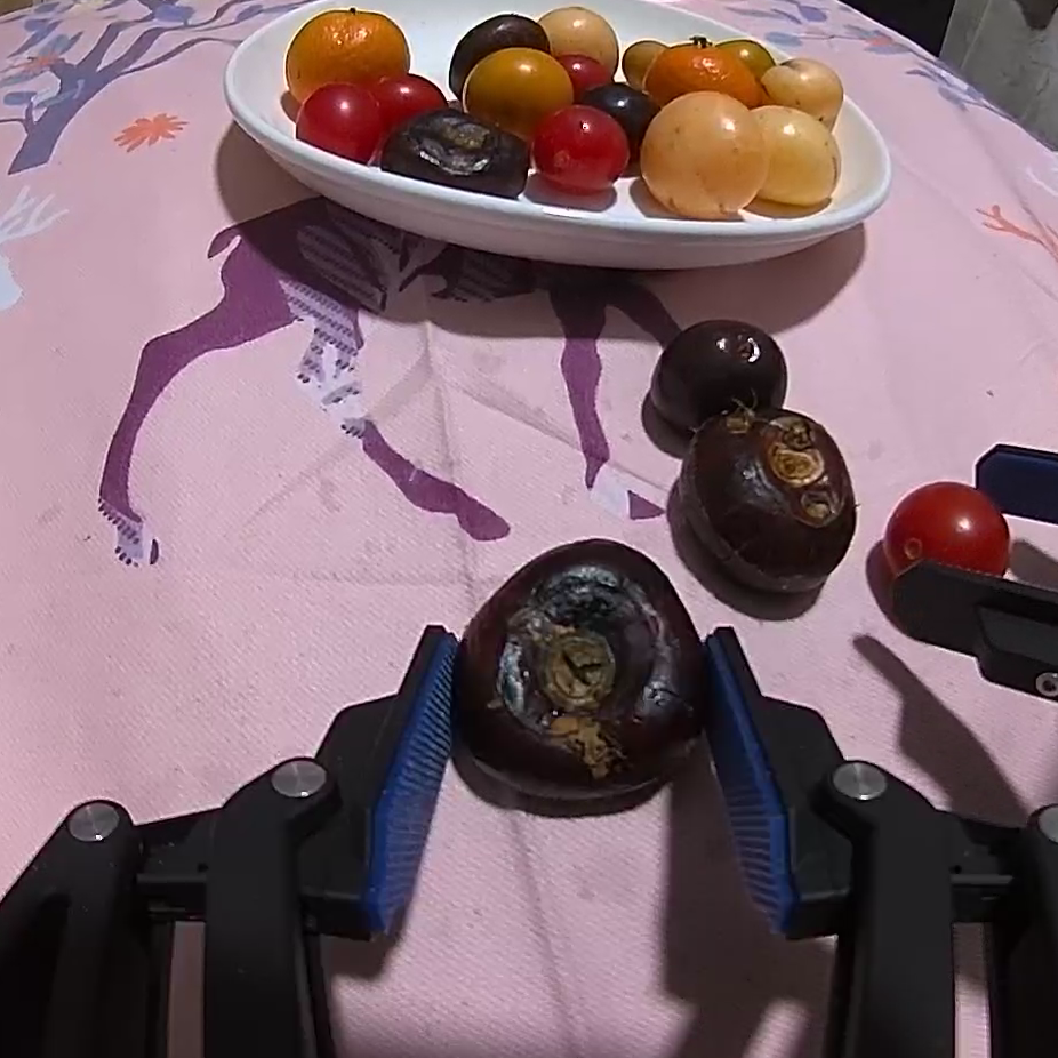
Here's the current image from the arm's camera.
If the screen darkens row by row starting at the bottom, which of the red cherry tomato at (577, 147) or the dark wrinkled fruit at (577, 689) goes dark first?
A) the red cherry tomato
B) the dark wrinkled fruit
-> B
Dragging both straight at the camera, does the red cherry tomato at (577, 147) reach it after the dark wrinkled fruit at (577, 689)?
A) yes
B) no
-> A
